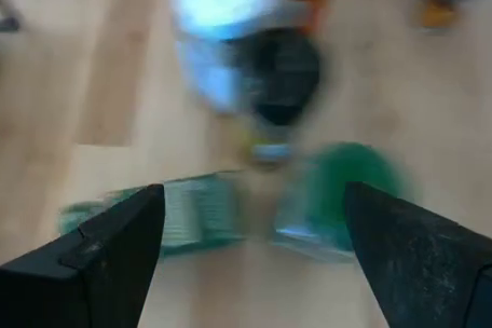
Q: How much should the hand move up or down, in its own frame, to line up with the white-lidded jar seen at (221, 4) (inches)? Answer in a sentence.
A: In the end effector's frame, the vertical correction needed to align with the white-lidded jar seen at (221, 4) is 2.3 in up.
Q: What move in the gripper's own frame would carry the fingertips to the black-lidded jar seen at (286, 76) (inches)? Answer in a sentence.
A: I can touch the black-lidded jar seen at (286, 76) with my fingertips by moving 0.8 in right, 1.1 in up and 2.5 in forward.
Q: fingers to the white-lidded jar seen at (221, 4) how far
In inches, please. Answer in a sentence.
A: Right now, the white-lidded jar seen at (221, 4) is 4.0 in from the gripper tips.
